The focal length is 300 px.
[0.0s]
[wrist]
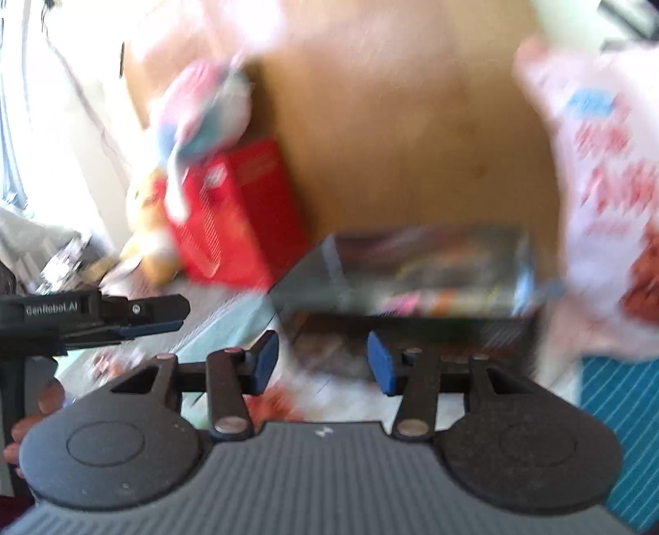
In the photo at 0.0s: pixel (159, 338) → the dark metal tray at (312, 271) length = 25.6cm.
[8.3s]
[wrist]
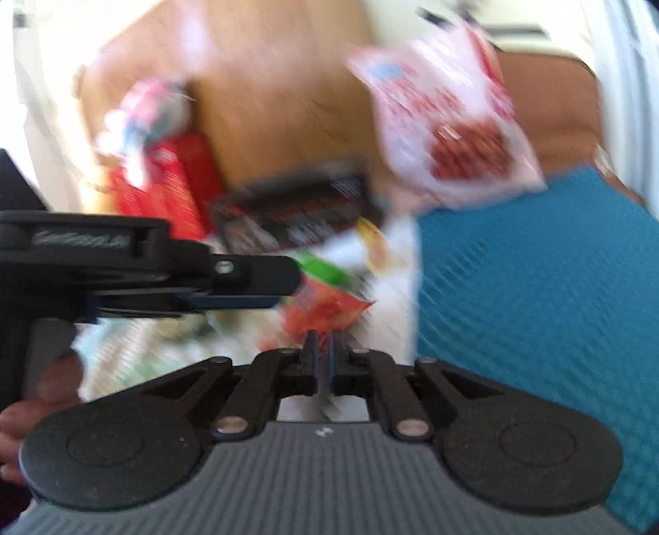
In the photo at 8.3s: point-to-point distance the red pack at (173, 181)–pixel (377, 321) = 45.4cm.
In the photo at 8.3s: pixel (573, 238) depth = 22.3cm.
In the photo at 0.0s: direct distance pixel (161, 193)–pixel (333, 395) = 40.6cm.
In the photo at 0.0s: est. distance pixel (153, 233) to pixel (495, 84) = 55.8cm.
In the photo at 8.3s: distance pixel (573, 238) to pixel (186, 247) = 31.6cm.
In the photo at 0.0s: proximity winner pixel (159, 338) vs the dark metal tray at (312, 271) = The dark metal tray at (312, 271).
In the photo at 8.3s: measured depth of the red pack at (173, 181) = 49.5cm.
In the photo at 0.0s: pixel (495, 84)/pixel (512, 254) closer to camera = Pixel (512, 254).
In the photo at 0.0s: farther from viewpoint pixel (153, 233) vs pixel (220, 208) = Pixel (153, 233).
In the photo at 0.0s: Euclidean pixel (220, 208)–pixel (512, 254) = 33.9cm.
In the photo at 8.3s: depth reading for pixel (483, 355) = 16.7cm.
